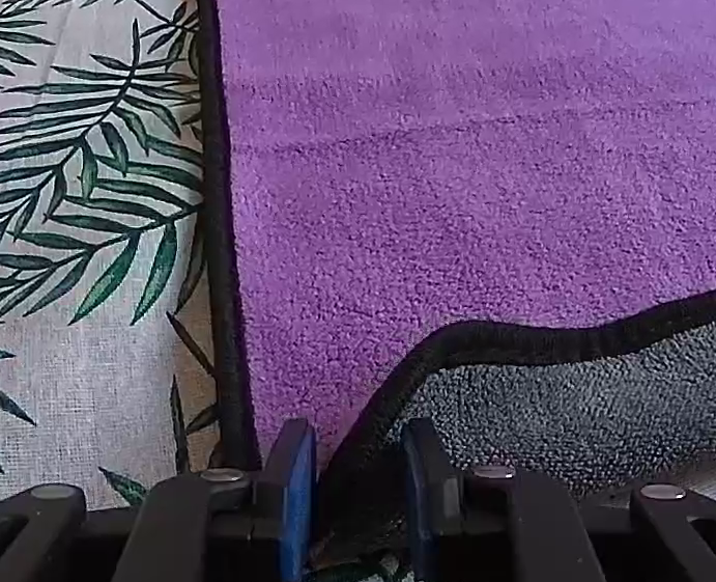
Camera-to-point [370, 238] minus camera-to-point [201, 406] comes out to three centimetres.
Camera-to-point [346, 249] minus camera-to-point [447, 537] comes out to thirteen centimetres.
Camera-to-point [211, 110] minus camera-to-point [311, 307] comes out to six centimetres.
